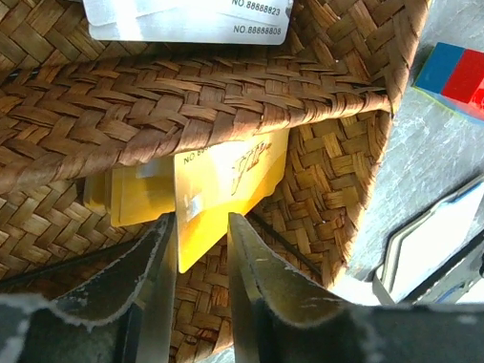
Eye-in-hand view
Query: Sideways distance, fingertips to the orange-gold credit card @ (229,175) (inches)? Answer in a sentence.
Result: The left/right displacement of the orange-gold credit card @ (229,175) relative to the tool tip is 0.4 inches right.
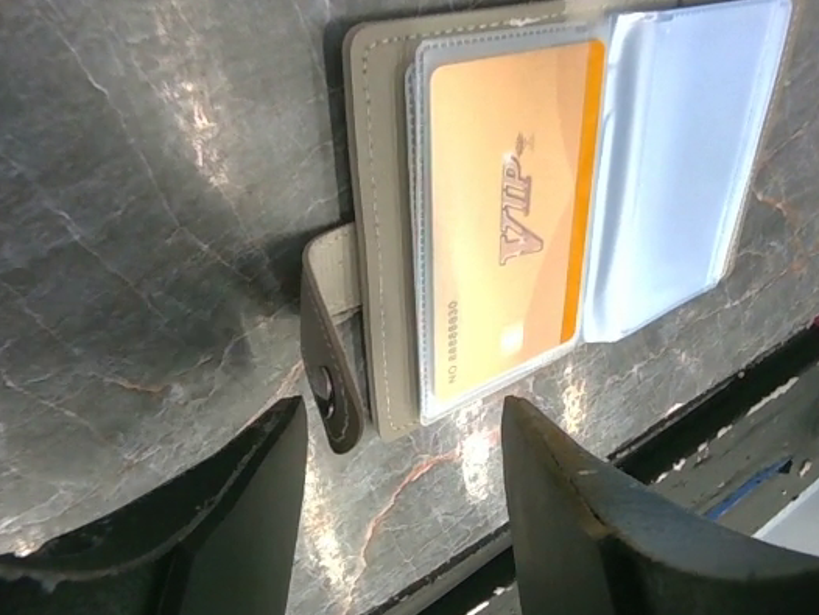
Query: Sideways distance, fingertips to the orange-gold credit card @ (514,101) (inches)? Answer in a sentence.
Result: The left/right displacement of the orange-gold credit card relative to the tool tip is 1.0 inches right.
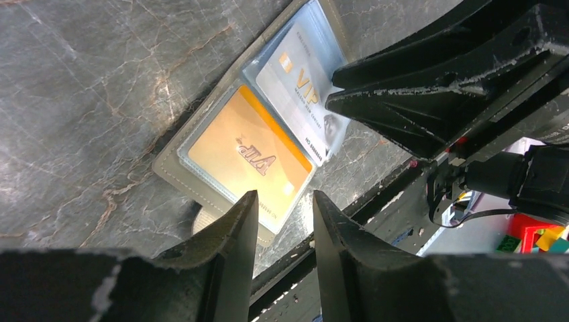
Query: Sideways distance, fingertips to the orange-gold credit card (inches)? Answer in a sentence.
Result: The left/right displacement of the orange-gold credit card relative to the tool tip is 1.0 inches left.
